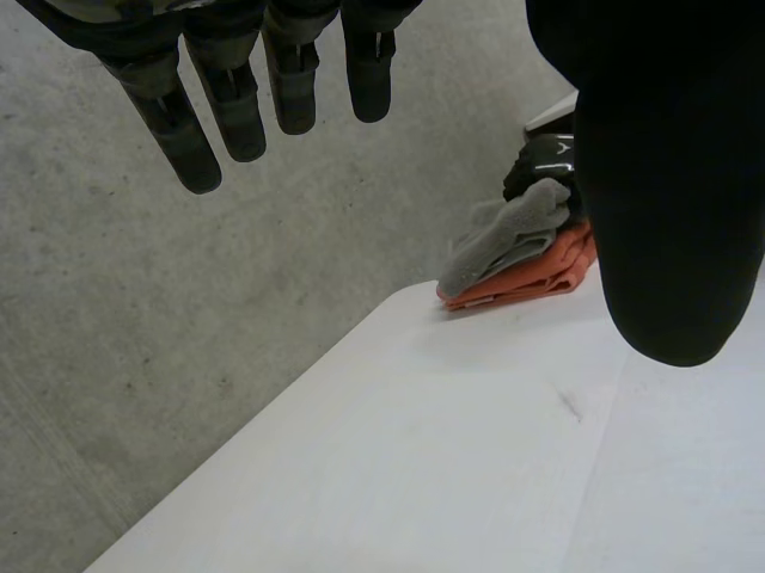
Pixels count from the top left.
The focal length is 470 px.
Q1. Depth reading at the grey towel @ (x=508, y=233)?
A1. 0.594 m.

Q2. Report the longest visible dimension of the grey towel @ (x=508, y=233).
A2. 0.170 m.

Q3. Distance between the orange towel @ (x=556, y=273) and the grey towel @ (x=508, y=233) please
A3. 0.082 m.

